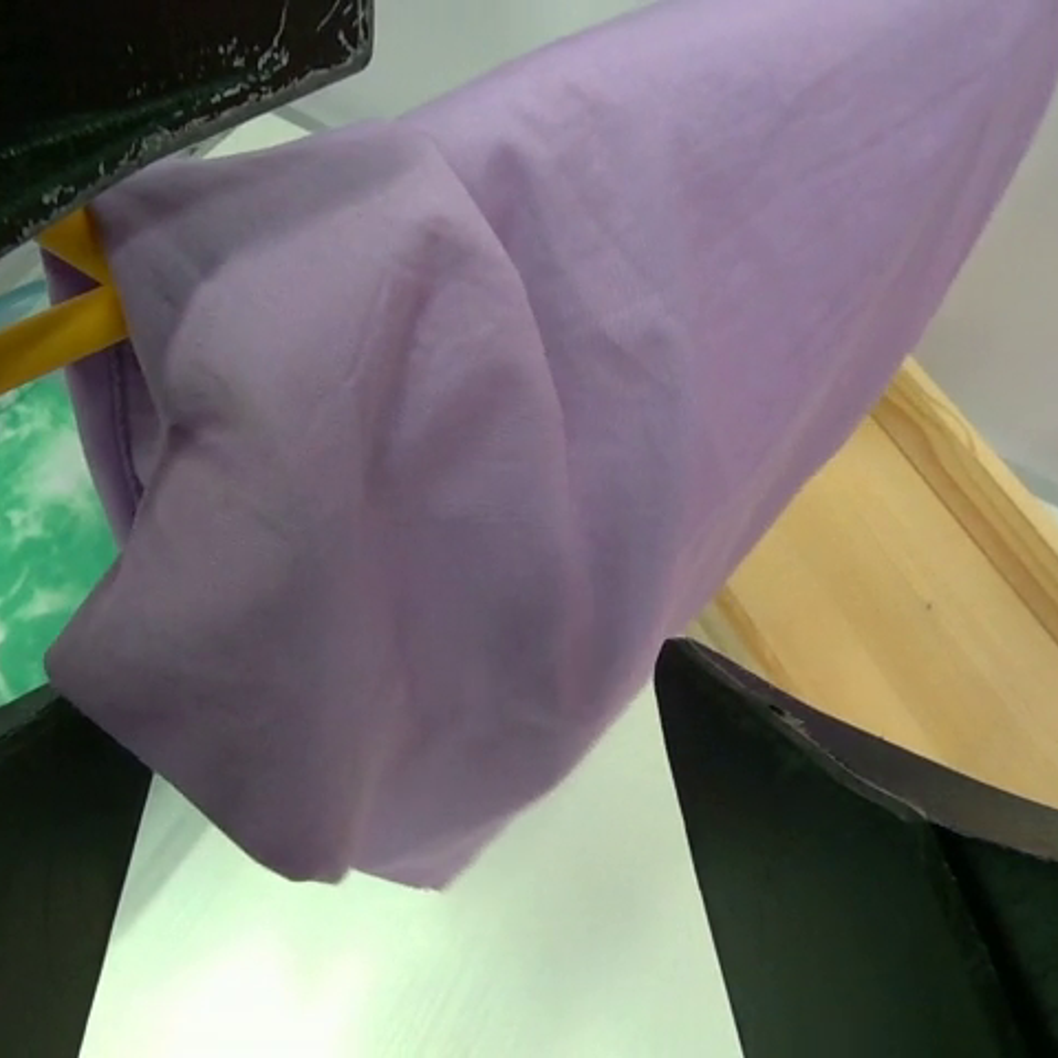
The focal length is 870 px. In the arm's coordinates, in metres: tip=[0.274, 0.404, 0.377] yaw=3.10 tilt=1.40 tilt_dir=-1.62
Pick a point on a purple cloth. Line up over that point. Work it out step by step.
Purple cloth: pixel (779, 164)
Going straight down, the gripper lands at: (371, 912)
Error right in the picture: about 0.067 m
Error up in the picture: about 0.083 m
Picture right, in the arm's axes = (cos(yaw), sin(yaw)) = (cos(3.10), sin(3.10)) = (-0.999, 0.042)
Picture up, in the arm's axes = (-sin(yaw), cos(yaw)) = (-0.042, -0.999)
Move = error right * picture right + error up * picture up = 0.067 * (-0.999, 0.042) + 0.083 * (-0.042, -0.999) = (-0.070, -0.080) m
New position = tip + move = (0.274, 0.404) + (-0.070, -0.080) = (0.204, 0.324) m
Distance to move = sqrt((-0.070)^2 + (-0.080)^2) = 0.106 m
Already lined up (within 0.02 m)? 0.106 >= 0.02, so no
